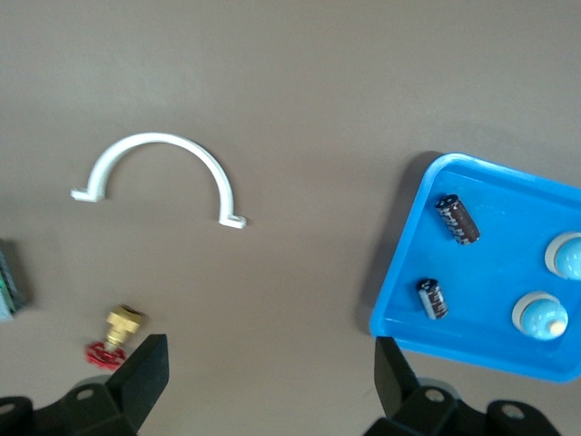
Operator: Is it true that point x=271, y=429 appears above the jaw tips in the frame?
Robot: no
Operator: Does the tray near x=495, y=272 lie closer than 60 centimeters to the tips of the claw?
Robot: yes
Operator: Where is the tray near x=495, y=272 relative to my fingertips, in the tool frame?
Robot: 28.8 centimeters to the right / 3.5 centimeters down / 31.6 centimeters forward
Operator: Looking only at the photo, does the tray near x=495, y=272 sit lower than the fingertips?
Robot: no
